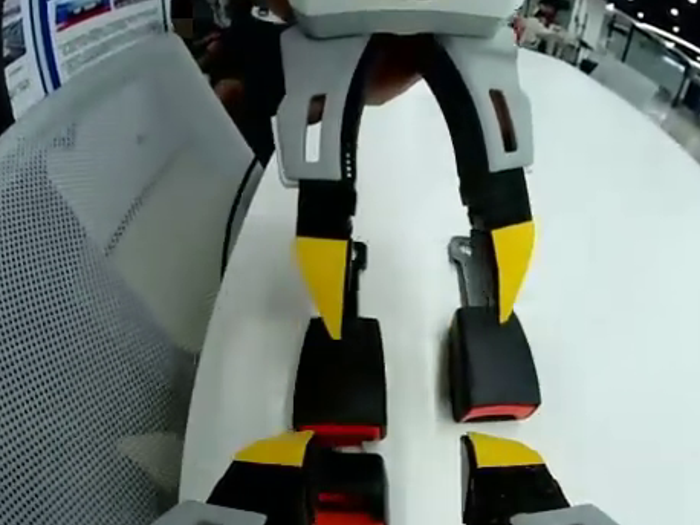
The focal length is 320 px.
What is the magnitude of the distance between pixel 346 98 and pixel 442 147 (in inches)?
12.91

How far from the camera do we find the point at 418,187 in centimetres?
34.0

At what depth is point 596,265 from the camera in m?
0.269

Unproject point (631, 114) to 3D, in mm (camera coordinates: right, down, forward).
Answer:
(997, -566, 751)

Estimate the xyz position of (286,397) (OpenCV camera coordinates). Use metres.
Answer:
(-0.042, 0.085, 0.193)

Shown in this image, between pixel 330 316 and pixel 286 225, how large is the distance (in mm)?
174

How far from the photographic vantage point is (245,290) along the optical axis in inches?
9.81

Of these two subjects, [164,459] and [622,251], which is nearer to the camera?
[164,459]

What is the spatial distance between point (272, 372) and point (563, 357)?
21.7cm

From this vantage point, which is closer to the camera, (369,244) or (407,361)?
(407,361)

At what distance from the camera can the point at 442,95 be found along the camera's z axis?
12.9 centimetres

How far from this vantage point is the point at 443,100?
13.0cm

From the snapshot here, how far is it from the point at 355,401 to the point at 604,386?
7.90 inches

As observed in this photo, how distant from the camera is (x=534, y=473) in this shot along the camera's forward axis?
0.223 ft

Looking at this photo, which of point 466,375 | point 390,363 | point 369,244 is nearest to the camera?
point 466,375

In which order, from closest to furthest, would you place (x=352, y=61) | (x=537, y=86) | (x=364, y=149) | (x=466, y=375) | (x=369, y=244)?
(x=352, y=61) → (x=466, y=375) → (x=369, y=244) → (x=364, y=149) → (x=537, y=86)

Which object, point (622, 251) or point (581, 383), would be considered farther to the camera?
point (622, 251)

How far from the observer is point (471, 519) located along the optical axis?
0.063 m

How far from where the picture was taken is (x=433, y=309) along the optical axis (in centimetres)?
23.7

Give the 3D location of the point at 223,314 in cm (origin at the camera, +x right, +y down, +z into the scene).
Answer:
(-9.7, 3.9, 23.4)

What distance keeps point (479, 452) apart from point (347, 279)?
8.5 cm

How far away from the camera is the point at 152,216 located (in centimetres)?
22.3

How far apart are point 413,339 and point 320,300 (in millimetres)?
107
